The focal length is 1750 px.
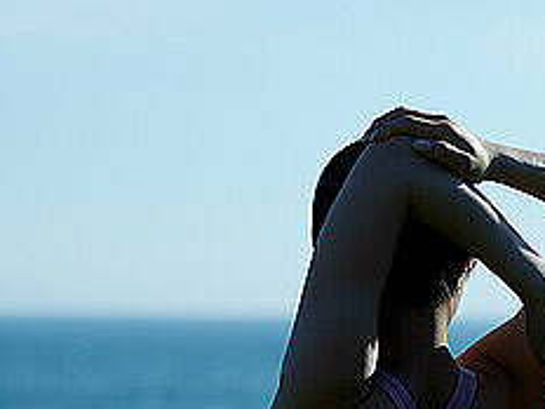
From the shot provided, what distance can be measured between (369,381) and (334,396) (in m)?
0.11

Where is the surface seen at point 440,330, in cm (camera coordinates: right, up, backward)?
(35, -26, -364)

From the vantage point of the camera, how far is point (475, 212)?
3.33 metres

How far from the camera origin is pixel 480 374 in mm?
3678

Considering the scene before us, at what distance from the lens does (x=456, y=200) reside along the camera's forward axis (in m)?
3.33

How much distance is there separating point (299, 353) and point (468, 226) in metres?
0.40

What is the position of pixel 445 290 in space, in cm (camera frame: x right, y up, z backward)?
(36, -18, -363)

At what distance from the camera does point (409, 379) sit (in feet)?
11.6

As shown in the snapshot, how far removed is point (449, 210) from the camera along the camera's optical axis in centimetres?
333

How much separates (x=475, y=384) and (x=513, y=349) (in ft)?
0.50

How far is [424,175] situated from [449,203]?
74 mm

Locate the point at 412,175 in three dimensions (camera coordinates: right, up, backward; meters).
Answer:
(0.27, 0.06, -3.35)

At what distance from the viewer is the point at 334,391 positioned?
3.34 m

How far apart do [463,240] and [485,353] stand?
0.49m

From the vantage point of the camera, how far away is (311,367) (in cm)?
333

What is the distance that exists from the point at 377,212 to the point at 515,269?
280mm

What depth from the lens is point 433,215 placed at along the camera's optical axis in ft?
11.0

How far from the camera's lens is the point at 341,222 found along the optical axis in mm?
3372
